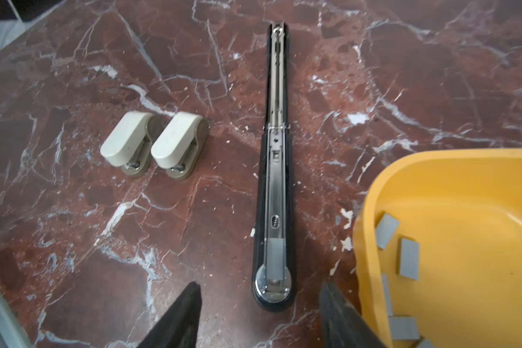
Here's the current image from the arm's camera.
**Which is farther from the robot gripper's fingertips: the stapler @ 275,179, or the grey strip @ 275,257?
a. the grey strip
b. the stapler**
b

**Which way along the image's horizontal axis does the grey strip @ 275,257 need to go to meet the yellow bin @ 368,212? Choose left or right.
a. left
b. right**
b

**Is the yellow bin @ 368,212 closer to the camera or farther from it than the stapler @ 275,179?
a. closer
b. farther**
a

